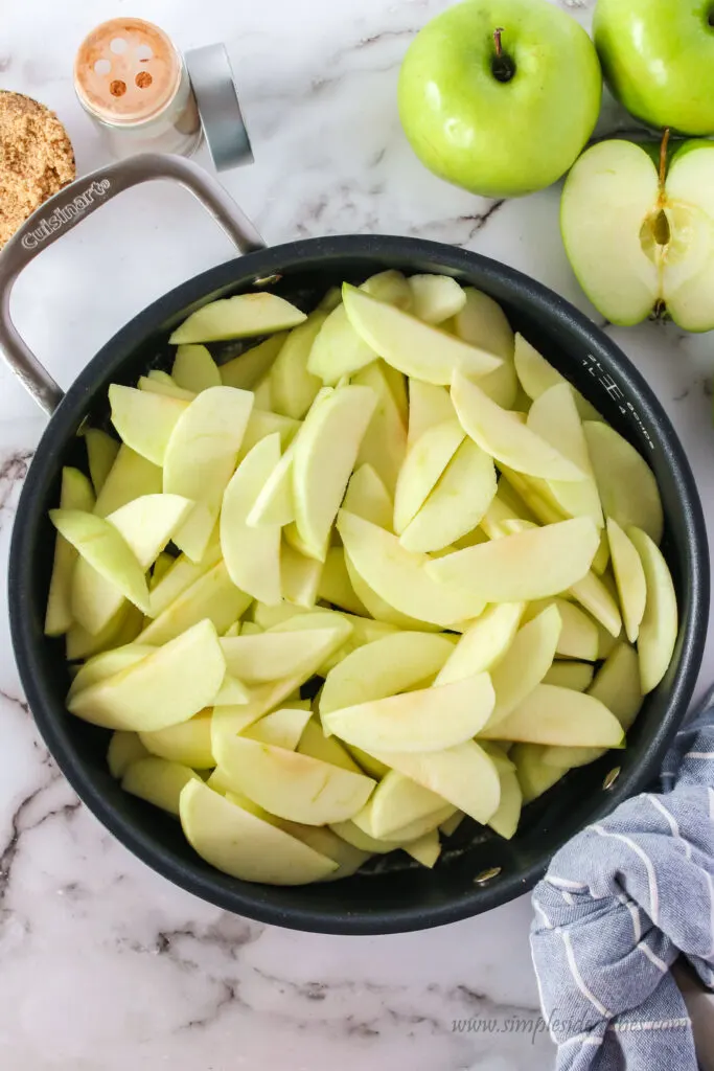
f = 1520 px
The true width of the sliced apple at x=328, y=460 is 0.9 inches.
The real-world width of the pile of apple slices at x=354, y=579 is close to 10.0 inches.
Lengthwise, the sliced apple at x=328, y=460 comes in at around 2.8 inches.
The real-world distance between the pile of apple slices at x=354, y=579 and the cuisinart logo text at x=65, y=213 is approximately 7.6 inches.
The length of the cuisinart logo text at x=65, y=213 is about 1.7 inches.
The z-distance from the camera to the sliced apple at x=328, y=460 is 24.7 inches.
